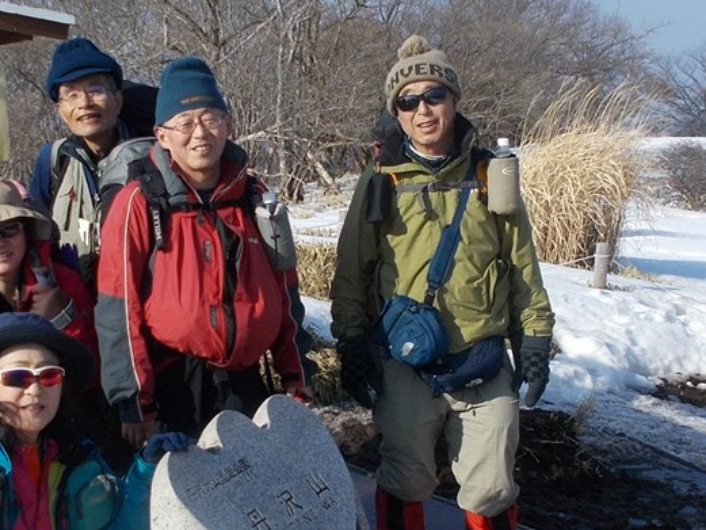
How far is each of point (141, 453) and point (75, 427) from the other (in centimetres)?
20

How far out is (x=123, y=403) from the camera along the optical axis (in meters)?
3.18

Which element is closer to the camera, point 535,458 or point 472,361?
point 472,361

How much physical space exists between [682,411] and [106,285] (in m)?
5.01

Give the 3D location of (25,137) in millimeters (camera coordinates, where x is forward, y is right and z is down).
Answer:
(17176, -5233, -2031)

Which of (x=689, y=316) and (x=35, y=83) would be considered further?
(x=35, y=83)

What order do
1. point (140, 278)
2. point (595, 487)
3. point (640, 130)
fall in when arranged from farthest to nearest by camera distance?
point (640, 130) > point (595, 487) > point (140, 278)

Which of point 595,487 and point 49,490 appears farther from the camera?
point 595,487

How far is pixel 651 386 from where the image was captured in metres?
7.69

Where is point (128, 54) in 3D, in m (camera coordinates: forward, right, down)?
(19.95, -4.14, -3.85)

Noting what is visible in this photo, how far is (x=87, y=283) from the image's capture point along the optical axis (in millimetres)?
3680

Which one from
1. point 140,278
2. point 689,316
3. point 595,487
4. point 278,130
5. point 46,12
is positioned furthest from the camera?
point 278,130

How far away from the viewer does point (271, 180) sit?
18.5 meters

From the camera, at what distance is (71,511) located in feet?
9.54

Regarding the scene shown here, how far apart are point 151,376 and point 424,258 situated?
3.37 feet

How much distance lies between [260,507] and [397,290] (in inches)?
48.0

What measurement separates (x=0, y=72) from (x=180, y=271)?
146 centimetres

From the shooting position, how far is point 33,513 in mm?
2801

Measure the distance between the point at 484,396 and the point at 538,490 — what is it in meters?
1.93

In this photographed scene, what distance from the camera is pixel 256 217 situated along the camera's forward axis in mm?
3342

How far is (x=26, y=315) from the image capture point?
2762 mm

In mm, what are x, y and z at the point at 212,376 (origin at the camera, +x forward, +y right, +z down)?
(3370, -439, 346)

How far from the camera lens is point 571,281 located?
33.0ft
